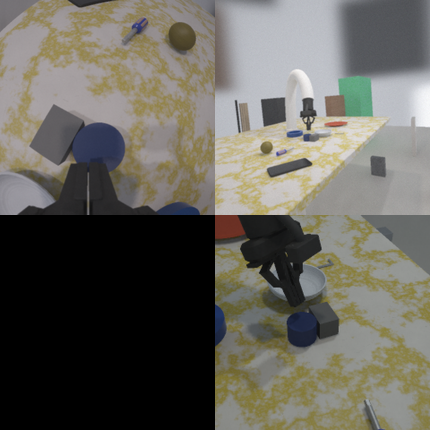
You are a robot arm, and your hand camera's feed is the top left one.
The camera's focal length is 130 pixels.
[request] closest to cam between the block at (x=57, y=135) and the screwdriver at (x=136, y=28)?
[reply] The block
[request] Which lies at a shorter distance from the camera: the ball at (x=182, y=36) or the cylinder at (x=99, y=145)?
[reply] The cylinder
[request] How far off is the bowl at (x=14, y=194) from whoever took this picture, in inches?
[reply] 3.9 in
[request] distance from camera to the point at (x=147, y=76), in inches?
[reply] 7.0 in
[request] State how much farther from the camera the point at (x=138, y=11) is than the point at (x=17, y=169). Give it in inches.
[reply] 4.9 in
